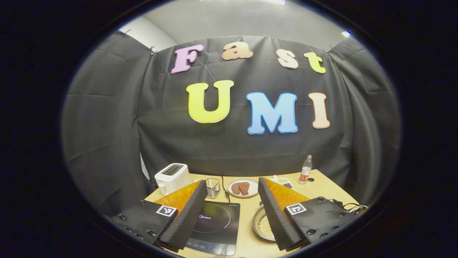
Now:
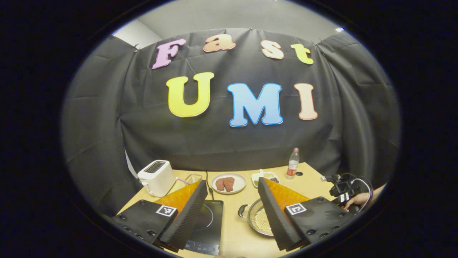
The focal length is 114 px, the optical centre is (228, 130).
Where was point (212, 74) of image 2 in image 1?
[231, 82]
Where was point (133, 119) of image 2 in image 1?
[150, 122]
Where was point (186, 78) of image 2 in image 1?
[206, 85]
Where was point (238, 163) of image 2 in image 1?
[254, 169]
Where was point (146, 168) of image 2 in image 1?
[163, 170]
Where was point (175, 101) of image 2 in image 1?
[195, 107]
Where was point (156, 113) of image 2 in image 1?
[175, 117]
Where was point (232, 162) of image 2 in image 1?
[248, 168]
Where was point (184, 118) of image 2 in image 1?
[203, 124]
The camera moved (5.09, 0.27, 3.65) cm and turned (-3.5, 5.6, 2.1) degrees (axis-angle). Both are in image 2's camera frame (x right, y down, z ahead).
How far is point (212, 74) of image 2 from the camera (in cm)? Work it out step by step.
Same point in image 1: (231, 82)
Lens distortion: too large to triangulate
Depth by eye ≈ 73.7 cm
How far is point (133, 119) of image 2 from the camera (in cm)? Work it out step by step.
Same point in image 1: (150, 122)
Lens distortion: too large to triangulate
Depth by eye ≈ 73.6 cm
